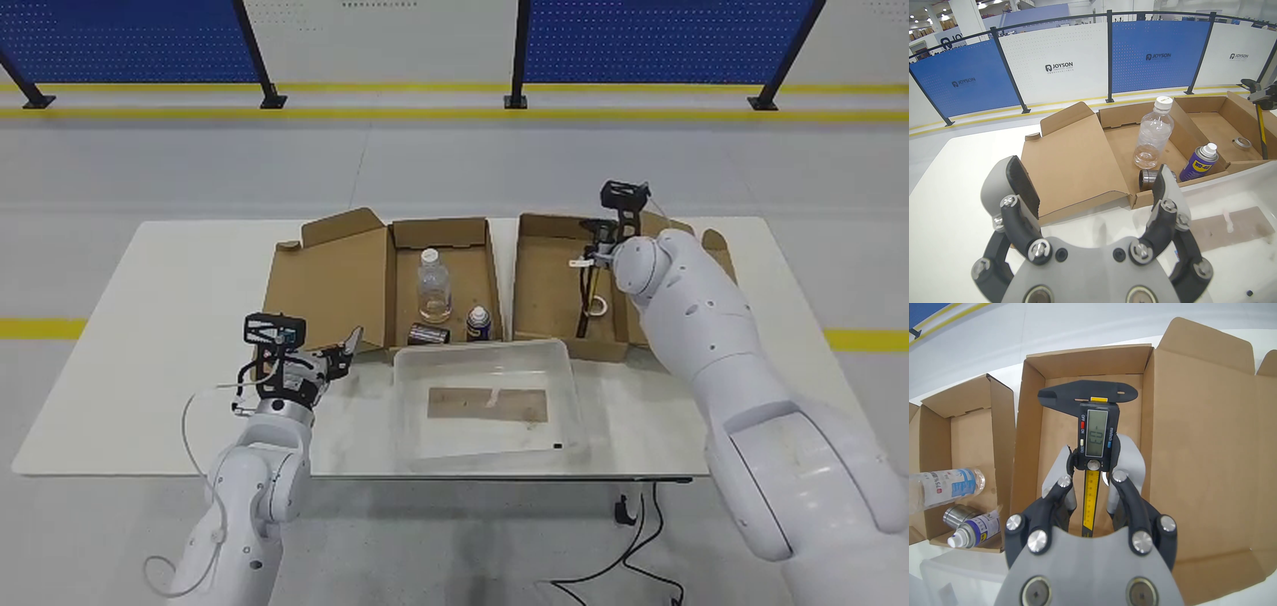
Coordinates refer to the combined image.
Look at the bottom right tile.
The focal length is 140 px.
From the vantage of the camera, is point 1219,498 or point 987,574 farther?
point 987,574

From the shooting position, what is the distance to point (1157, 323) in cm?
103.5

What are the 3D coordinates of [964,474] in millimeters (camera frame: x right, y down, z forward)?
(-258, 53, 264)

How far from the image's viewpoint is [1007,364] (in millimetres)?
1278

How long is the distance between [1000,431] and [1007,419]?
0.038 metres

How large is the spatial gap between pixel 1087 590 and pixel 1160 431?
7.20 inches

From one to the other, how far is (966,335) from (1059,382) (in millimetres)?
2162

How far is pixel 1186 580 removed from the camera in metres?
0.162

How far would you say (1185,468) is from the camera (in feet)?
0.604

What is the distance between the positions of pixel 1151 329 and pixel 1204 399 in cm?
125.7

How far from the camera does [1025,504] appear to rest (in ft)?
0.834

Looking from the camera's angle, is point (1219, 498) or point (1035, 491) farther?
point (1035, 491)

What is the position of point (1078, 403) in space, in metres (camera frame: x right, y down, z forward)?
(-0.011, -0.037, 0.112)

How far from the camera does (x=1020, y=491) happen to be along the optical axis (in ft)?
0.795

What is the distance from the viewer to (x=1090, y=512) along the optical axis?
5.61 inches

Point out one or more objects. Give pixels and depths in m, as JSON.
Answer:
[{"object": "black digital caliper", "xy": [1095, 429], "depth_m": 0.112}]

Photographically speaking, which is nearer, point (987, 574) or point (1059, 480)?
point (1059, 480)

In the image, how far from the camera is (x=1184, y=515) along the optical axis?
7.16 inches
